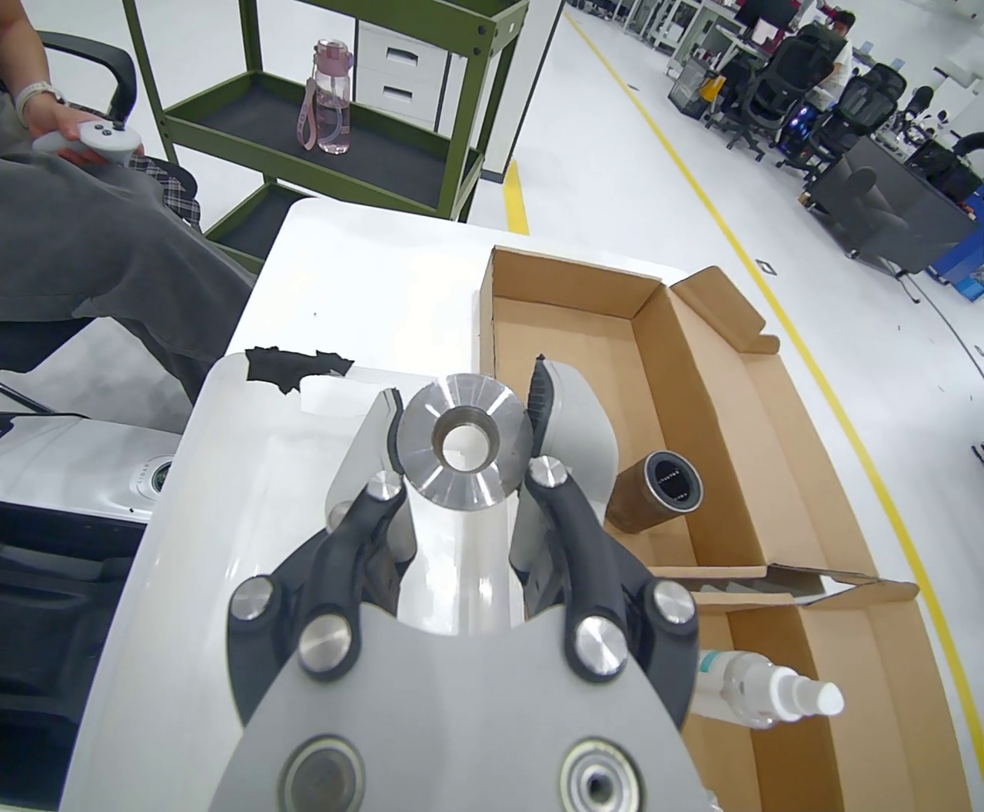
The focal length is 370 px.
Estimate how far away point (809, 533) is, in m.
0.387
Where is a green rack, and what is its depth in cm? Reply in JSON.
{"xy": [397, 164], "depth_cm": 89.3}
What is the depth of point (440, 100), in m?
1.518
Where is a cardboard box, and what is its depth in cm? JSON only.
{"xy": [685, 373], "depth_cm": 38.3}
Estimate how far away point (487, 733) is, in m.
0.048
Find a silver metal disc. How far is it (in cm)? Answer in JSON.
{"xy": [463, 398], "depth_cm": 11.6}
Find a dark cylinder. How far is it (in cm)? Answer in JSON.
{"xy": [647, 500], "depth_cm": 28.4}
